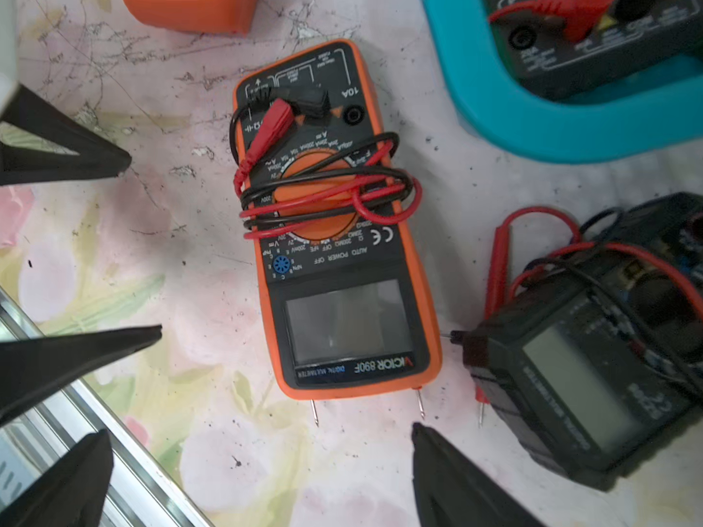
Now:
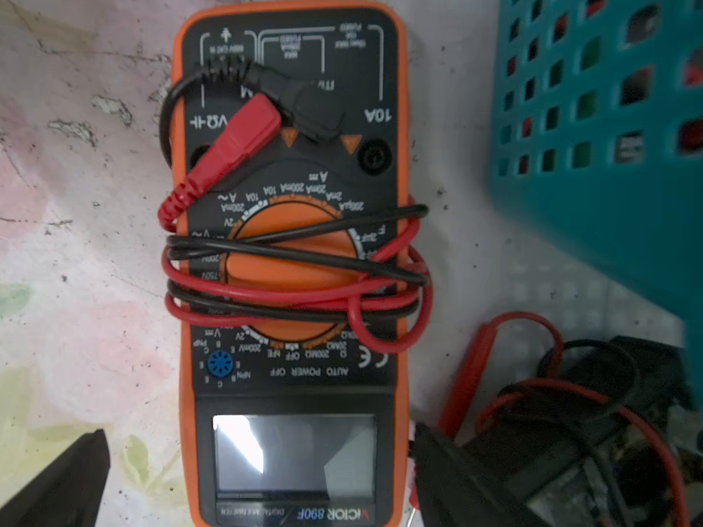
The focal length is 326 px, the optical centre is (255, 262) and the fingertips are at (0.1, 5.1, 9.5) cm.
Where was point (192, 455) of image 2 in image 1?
[273, 335]
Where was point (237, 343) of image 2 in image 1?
[289, 247]
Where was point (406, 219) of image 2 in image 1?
[382, 141]
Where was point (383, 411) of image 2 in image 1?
[401, 275]
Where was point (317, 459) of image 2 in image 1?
[361, 322]
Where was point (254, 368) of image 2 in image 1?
[303, 262]
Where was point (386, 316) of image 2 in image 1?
[382, 200]
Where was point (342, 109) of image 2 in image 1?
[326, 94]
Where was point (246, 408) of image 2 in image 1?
[304, 289]
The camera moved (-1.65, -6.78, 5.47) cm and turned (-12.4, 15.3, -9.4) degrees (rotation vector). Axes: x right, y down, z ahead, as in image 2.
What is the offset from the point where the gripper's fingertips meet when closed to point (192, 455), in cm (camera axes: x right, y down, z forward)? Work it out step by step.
Match in image 1: (273, 335)
Lens distortion: small
Corrected for the turn = (273, 335) rotated by (12.4, -15.3, 9.4) degrees = (179, 259)
Shift in y = 259 - 455 = -196 px
Pixels from centre = 259 - 262 = -3 px
Depth = (focal length * move down - pixels from centre * move ahead) / shift = (326 * (-6.78) - (-3) * 5.47) / (-196) = (-2210.28 - (-16.41)) / (-196) = -2193.87 / (-196) = 11.2 cm
Right of the camera ~ -2.1 cm
Down from the camera ~ 6.2 cm
Offset = (right, down, depth) - fingertips = (-2.1, 6.2, 11.2) - (0.1, 5.1, 9.5) = (-2.2, 1.1, 1.7) cm
Between the fingers? maybe
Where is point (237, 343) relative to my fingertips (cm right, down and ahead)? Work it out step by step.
Match in image 1: (289, 247)
Lens distortion: small
Corrected for the turn = (289, 247) rotated by (12.4, -15.3, 9.4) degrees = (209, 173)
Shift in y = 173 - 343 = -170 px
Pixels from centre = 173 - 262 = -89 px
Depth = (focal length * move down - pixels from centre * move ahead) / shift = (326 * (-6.78) - (-89) * 5.47) / (-170) = (-2210.28 - (-486.83)) / (-170) = -1723.45 / (-170) = 10.1 cm
Right of the camera ~ -0.6 cm
Down from the camera ~ 2.3 cm
Offset = (right, down, depth) - fingertips = (-0.6, 2.3, 10.1) - (0.1, 5.1, 9.5) = (-0.7, -2.8, 0.6) cm
Between the fingers? no
